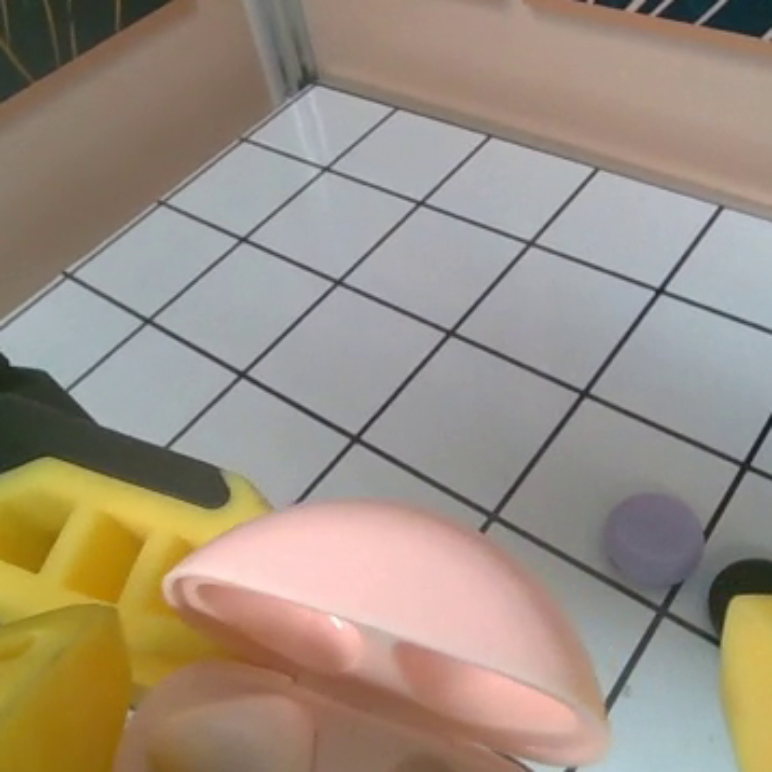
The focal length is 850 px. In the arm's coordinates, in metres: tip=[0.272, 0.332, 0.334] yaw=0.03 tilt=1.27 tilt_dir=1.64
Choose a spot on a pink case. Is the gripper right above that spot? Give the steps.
Pink case: at (233, 768)
Going straight down, the gripper lands at: (423, 646)
Offset right in the image ≈ -0.020 m
Offset up in the image ≈ -0.010 m
Image right, in the arm's axes = (cos(yaw), sin(yaw)) = (cos(0.03), sin(0.03)) = (1.000, 0.030)
Image up, in the arm's axes = (-sin(yaw), cos(yaw)) = (-0.030, 1.000)
Move = offset right × image right + offset up × image up = -0.020 × (1.000, 0.030) + (-0.010) × (-0.030, 1.000) = (-0.020, -0.011) m
Target = tip + move = (0.272, 0.332) + (-0.020, -0.011) = (0.252, 0.321) m
Distance to move = √((-0.020)² + (-0.011)²) = 0.023 m
Lined up (within 0.02 m)? 0.023 ≥ 0.02, so no
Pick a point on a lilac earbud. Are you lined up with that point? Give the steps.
Lilac earbud: at (654, 540)
Going straight down, the gripper lands at: (423, 646)
Offset right in the image ≈ 0.080 m
Offset up in the image ≈ 0.199 m
Image right, in the arm's axes = (cos(yaw), sin(yaw)) = (cos(0.03), sin(0.03)) = (1.000, 0.030)
Image up, in the arm's axes = (-sin(yaw), cos(yaw)) = (-0.030, 1.000)
Move = offset right × image right + offset up × image up = 0.080 × (1.000, 0.030) + 0.199 × (-0.030, 1.000) = (0.074, 0.201) m
Target = tip + move = (0.272, 0.332) + (0.074, 0.201) = (0.346, 0.533) m
Distance to move = √(0.074² + 0.201²) = 0.214 m
Lined up (within 0.02 m)? 0.214 ≥ 0.02, so no
